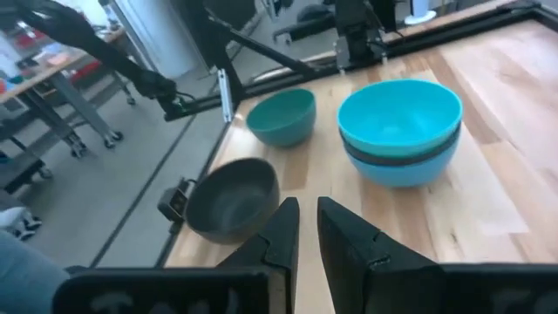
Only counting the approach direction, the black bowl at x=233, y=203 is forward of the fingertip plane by 13 in.
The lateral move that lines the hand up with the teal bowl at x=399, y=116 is 7 in to the right.
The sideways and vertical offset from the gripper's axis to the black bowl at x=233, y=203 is 4 in to the left and 7 in down.
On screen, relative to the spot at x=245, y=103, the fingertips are lower.
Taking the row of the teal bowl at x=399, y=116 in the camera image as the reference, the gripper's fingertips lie below it.
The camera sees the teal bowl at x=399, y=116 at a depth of 18 in.
